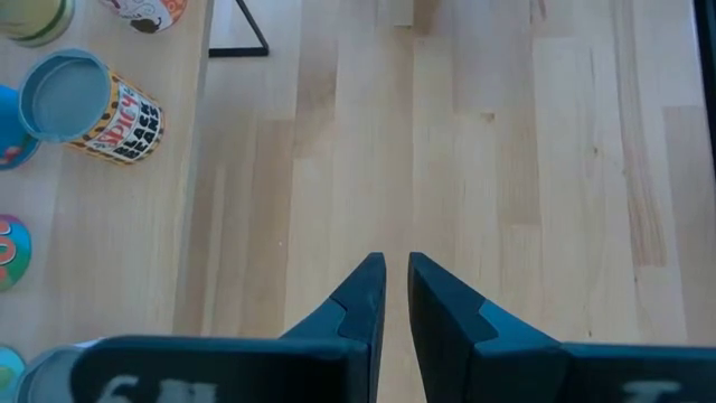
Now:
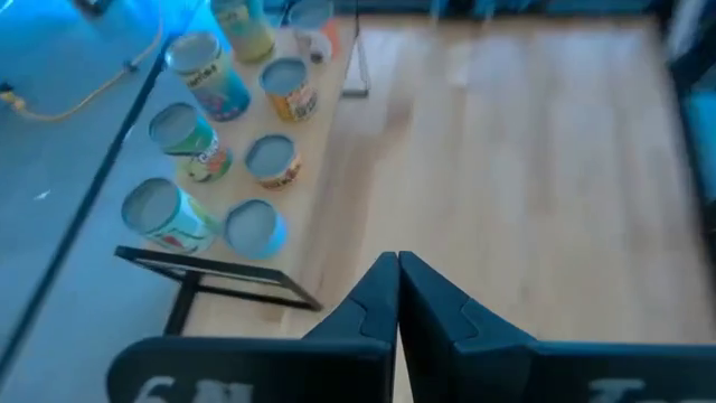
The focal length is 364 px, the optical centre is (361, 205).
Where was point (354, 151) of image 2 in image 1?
[257, 153]
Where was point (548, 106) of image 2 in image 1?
[527, 58]
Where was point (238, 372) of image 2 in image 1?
on the gripper
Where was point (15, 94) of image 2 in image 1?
out of view
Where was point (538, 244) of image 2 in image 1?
[518, 272]
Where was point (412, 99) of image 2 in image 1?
[333, 59]
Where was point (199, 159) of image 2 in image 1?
out of view
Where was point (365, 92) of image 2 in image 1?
[263, 50]
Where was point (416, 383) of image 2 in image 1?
on the gripper
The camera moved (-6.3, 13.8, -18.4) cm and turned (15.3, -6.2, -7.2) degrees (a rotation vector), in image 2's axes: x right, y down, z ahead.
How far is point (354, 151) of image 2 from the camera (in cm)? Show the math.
In image 1: (257, 153)
Lens distortion: small
Corrected for the turn = (257, 153) rotated by (-15.3, 6.2, 7.2) degrees = (300, 241)
Shift in y = 241 − 151 = 90 px
Pixels from centre = 241 − 205 = 36 px
Depth = (focal length × move down − pixels from centre × move ahead) / shift = (364 × 13.8 − 36 × (-18.4)) / 90 = (5023.2 − (-662.4)) / 90 = 5685.6 / 90 = 63.2 cm
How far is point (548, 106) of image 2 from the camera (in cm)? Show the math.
In image 1: (527, 58)
Lens distortion: small
Corrected for the turn = (527, 58) rotated by (-15.3, 6.2, 7.2) degrees = (576, 181)
Shift in y = 181 − 106 = 75 px
Pixels from centre = 181 − 205 = -24 px
Depth = (focal length × move down − pixels from centre × move ahead) / shift = (364 × 13.8 − (-24) × (-18.4)) / 75 = (5023.2 − 441.6) / 75 = 4581.6 / 75 = 61.1 cm
